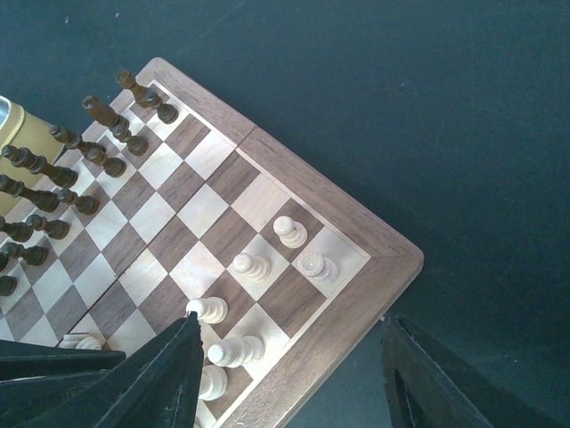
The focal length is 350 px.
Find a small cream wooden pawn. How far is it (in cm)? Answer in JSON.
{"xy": [232, 352], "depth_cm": 16.8}
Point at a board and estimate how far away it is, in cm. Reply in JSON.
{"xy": [194, 202], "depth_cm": 24.4}
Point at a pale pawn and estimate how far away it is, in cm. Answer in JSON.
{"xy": [215, 378], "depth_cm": 18.9}
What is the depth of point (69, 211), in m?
0.284
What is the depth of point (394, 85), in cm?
25.3
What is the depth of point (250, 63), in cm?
30.6
